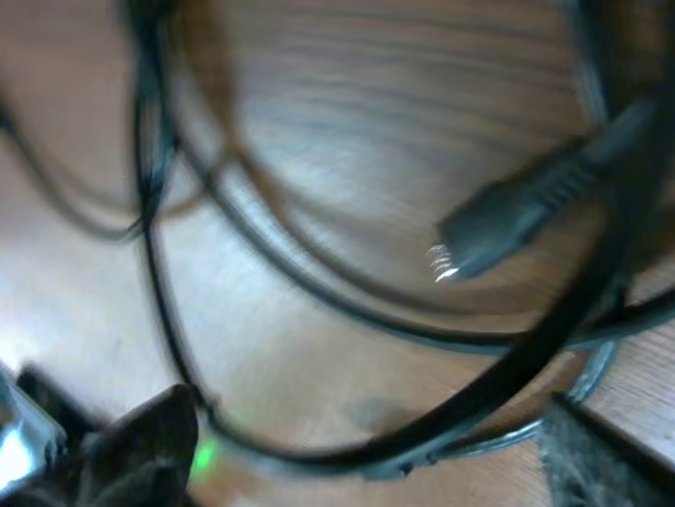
Quick check: how far is pixel (287,99) from the plug at (502,218)?
=> Around 0.069 metres.
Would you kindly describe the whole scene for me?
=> Several dark cables loop and cross over a brown wooden surface, and one ends in a connector with a metal tip. Dark gripper parts show at the lower corners, with a green glow near the lower left. The picture is rather blurry.
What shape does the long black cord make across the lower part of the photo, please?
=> A wide, curved loop
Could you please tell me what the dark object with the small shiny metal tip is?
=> It looks like the plug at the end of a cable.
Depth of pixel (564,48) from the viewer?
=> Around 0.085 metres.
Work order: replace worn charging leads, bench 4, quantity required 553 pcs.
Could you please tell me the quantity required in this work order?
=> 553 pcs
